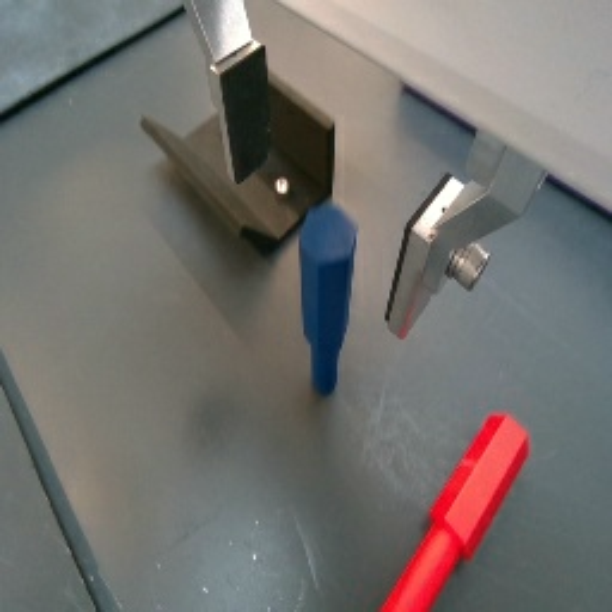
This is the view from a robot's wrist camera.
- Tell me how far into the scene the surface at [343, 331] sits, measured from the camera.
- Maybe 17.2 centimeters.
- Of the surface at [409, 156] and the surface at [127, 94], which has the smaller depth?
- Pretty sure it's the surface at [409, 156].
- When you look at this picture and think about how far things are from the camera, which would you say is nearer, the surface at [149, 512] or the surface at [211, 350]?
- Closer: the surface at [149, 512]
